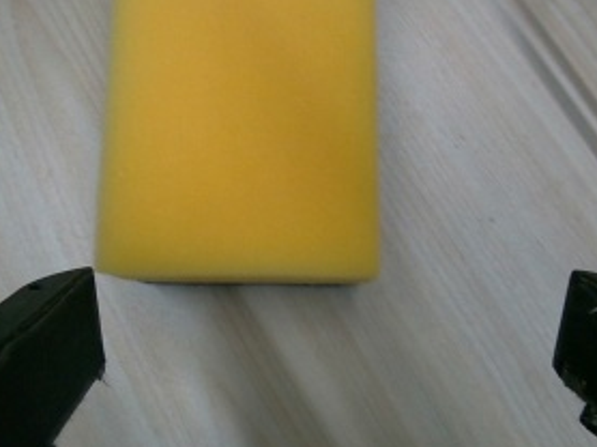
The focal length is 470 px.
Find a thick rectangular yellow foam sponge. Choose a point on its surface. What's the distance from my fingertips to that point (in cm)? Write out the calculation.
Where the fingertips would meet: at (321, 280), depth ≈ 11.2 cm
Thick rectangular yellow foam sponge: at (239, 194), depth ≈ 10.9 cm
Ahead = object depth - fingertip depth = 10.9 - 11.2 = -0.3 cm
Right of the fingertips ≈ -1.9 cm
Down from the fingertips ≈ -2.0 cm
Distance = √(ahead² + right² + down²) = √((-0.3)² + (-1.9)² + (-2.0)²) = 2.8 cm
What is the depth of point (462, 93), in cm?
15.2
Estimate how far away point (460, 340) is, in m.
0.14
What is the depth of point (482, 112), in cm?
15.1
